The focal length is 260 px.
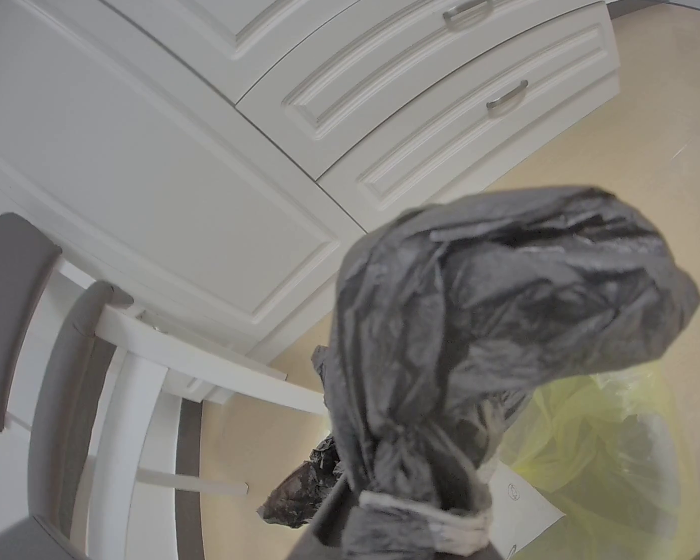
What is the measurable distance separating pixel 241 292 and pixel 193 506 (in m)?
0.809

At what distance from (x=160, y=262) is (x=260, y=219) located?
0.231m

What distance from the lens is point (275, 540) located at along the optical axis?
1.319ft

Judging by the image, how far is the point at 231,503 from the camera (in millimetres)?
558

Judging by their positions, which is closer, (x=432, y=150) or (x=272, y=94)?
(x=272, y=94)

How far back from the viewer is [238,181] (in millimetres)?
432

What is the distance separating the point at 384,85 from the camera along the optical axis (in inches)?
14.77

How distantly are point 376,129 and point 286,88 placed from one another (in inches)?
6.36

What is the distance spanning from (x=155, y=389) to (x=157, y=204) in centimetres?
37.1

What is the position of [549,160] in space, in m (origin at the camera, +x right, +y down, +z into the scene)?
(0.428, -0.282, 0.454)

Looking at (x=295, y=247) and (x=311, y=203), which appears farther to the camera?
(x=295, y=247)

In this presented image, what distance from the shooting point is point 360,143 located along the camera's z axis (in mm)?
433

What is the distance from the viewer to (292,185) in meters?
0.458

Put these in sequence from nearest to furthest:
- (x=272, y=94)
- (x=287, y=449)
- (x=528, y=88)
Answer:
(x=272, y=94), (x=528, y=88), (x=287, y=449)

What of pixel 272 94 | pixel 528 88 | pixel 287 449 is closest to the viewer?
pixel 272 94

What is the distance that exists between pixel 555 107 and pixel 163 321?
0.956m

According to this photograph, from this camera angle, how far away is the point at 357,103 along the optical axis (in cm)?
38.9

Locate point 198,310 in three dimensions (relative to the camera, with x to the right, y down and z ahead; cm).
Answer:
(-35.7, 6.3, 57.4)

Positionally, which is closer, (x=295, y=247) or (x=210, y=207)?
(x=210, y=207)

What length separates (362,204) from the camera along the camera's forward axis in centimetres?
51.0

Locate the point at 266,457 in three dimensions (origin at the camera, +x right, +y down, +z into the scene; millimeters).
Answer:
(-225, 435, 558)

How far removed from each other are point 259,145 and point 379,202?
9.62 inches

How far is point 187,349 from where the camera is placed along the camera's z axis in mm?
208
